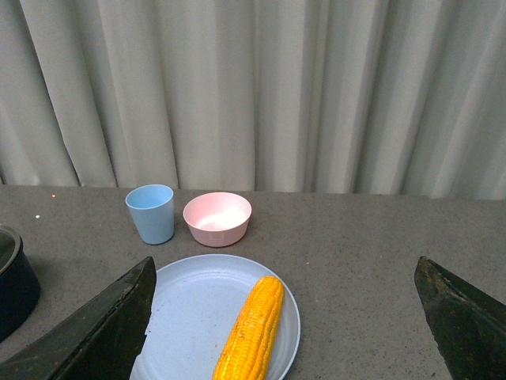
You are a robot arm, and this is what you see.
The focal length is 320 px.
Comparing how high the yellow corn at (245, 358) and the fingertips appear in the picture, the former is lower.
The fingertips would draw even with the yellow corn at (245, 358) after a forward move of 11.5 centimetres.
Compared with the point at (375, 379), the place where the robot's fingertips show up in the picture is higher.
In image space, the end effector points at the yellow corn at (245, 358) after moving down.
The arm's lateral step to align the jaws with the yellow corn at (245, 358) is 1.6 centimetres to the left.
